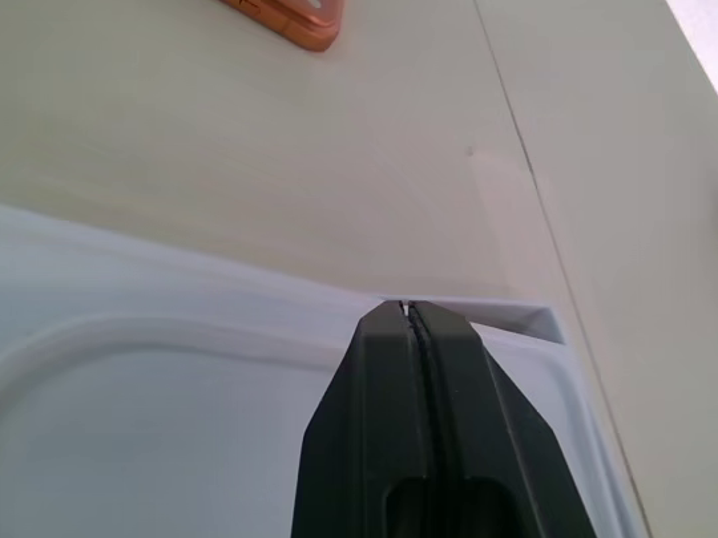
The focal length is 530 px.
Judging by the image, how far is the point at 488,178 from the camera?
0.792 ft

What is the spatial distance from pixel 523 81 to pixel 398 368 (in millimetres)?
287

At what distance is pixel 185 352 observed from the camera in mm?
113

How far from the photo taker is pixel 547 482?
2.31 inches

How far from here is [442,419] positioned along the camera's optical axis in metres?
0.065

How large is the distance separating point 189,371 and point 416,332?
0.056 meters

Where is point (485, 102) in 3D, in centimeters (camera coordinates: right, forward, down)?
(6.6, 27.5, -8.7)

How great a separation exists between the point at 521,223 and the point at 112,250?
0.583ft

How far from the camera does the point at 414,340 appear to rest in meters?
0.079

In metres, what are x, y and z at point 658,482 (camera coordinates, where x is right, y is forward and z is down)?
(0.118, 0.201, 0.084)

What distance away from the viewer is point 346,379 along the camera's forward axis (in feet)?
0.233

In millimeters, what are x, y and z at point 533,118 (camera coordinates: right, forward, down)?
(99, 298, -85)

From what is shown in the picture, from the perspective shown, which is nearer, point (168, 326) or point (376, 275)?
point (168, 326)

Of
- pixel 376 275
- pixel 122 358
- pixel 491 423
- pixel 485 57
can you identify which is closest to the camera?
pixel 491 423

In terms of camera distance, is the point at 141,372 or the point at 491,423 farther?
the point at 141,372

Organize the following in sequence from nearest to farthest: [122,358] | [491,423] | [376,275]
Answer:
[491,423] < [122,358] < [376,275]

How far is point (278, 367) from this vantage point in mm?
126

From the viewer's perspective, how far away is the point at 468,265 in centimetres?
20.2

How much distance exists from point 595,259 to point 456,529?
9.03 inches

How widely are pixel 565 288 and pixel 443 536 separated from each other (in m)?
0.191

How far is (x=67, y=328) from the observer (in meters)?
0.101

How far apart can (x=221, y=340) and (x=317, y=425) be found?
60mm

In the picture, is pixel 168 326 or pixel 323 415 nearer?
pixel 323 415
